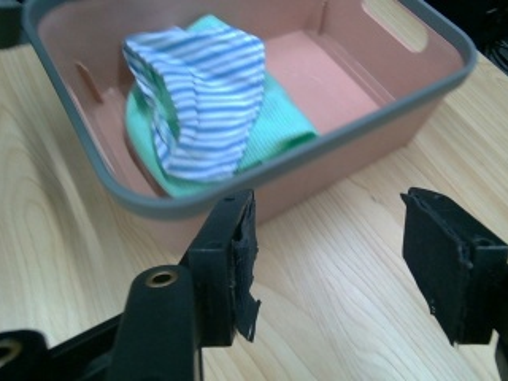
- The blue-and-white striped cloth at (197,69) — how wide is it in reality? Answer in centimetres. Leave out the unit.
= 8.5
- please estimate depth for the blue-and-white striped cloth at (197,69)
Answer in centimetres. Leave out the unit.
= 27.5
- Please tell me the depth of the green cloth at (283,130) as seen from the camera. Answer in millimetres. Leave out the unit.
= 257
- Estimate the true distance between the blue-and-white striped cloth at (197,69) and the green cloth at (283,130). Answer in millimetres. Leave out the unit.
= 89
